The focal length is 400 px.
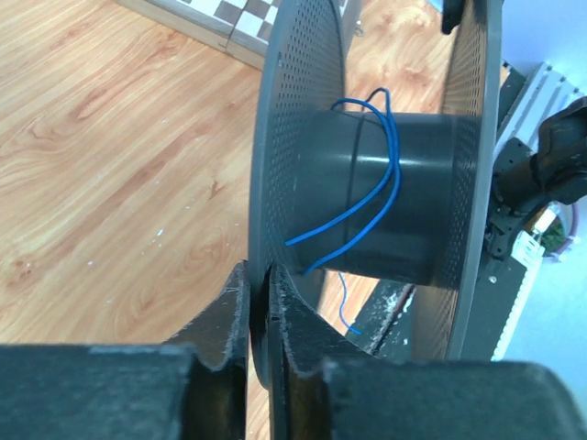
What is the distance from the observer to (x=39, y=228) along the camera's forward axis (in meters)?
0.347

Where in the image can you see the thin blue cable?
[368,196]

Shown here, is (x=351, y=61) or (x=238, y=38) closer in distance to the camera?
(x=238, y=38)

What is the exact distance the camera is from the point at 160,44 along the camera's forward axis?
1.510 feet

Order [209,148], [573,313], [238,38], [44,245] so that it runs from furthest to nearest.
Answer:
[573,313] → [238,38] → [209,148] → [44,245]

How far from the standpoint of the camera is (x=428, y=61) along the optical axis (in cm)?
61.4

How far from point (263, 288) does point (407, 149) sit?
0.084 metres

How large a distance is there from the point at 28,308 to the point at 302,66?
320 mm

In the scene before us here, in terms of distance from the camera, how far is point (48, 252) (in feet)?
1.125

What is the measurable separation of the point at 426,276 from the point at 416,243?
0.61 inches

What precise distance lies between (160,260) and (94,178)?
0.106 metres

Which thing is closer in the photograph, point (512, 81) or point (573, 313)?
point (573, 313)

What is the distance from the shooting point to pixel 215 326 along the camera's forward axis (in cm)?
8.5

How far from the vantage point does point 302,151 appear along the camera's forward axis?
6.53 inches

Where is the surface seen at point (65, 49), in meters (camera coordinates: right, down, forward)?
(-0.250, -0.188, 0.416)

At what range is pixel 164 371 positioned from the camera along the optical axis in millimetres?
33

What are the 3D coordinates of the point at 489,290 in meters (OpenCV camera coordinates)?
(0.234, 0.084, 0.491)

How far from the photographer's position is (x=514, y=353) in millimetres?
474
